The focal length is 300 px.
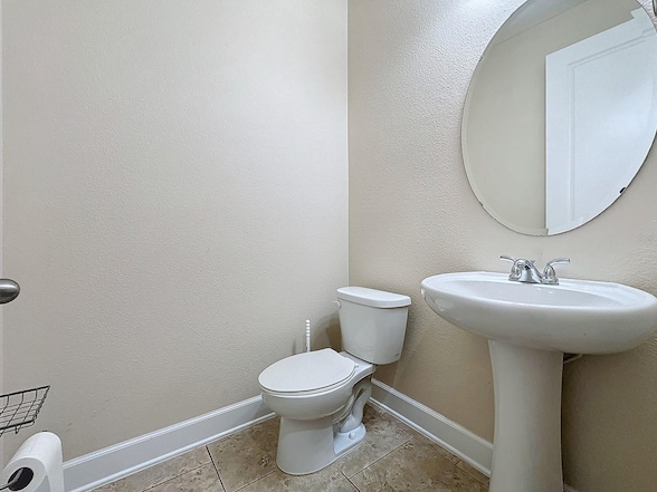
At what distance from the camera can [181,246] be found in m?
1.39

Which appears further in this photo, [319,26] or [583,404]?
[319,26]

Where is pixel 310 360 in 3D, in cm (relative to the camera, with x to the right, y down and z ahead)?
(-9, 54, 145)

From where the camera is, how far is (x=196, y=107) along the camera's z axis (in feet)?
4.60

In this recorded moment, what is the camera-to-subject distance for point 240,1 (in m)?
1.51

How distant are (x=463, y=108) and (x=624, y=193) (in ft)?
2.22

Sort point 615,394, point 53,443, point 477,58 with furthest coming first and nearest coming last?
point 477,58, point 615,394, point 53,443

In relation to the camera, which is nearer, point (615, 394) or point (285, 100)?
point (615, 394)

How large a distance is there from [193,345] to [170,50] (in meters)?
1.35

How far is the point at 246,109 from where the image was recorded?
60.8 inches

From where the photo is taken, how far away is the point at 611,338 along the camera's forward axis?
71 cm

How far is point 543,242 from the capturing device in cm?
113

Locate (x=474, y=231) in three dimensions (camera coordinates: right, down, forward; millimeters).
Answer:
(626, -64, 1321)

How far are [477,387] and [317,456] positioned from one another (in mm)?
741

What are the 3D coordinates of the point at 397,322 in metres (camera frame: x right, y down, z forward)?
(0.34, 0.38, 1.52)

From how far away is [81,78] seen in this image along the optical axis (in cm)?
114

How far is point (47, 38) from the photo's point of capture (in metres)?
1.08

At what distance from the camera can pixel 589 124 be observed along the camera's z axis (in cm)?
105

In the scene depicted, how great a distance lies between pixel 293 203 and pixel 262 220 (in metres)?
0.21

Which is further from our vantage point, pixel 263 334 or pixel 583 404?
pixel 263 334

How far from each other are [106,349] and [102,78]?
3.59 feet

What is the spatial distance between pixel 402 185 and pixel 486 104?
0.51 metres

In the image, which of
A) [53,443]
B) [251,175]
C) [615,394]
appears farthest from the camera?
[251,175]
